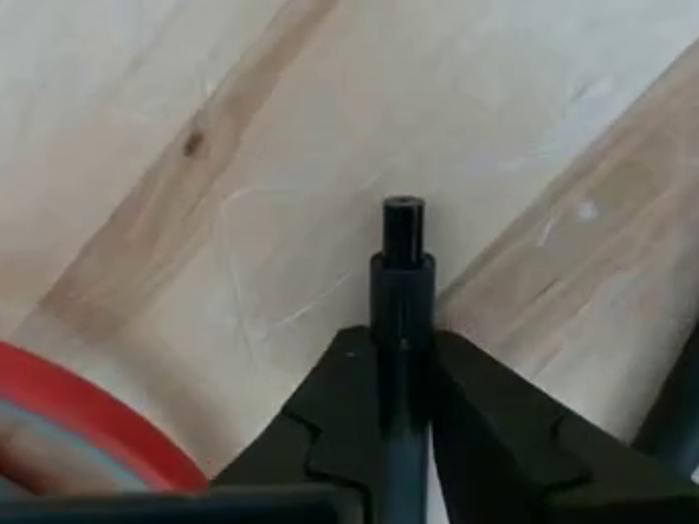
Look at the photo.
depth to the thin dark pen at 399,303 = 94 mm
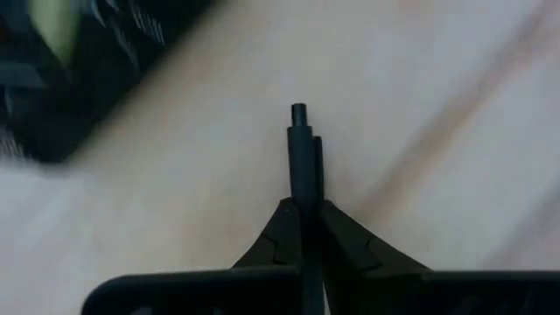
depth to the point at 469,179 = 117 mm
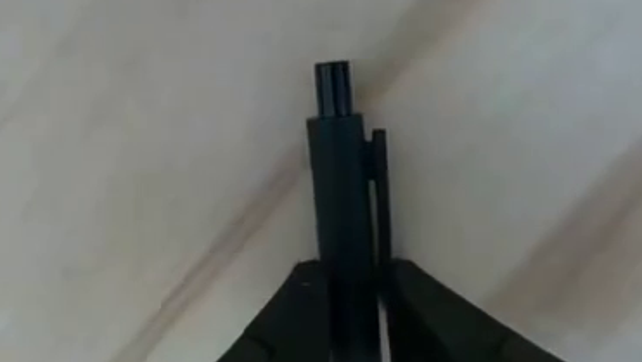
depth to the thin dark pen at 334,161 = 84 mm
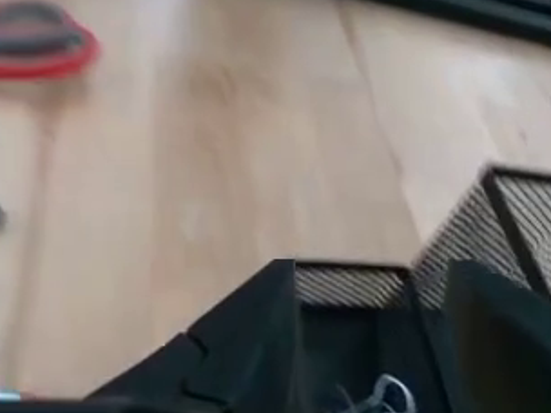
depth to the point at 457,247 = 222 mm
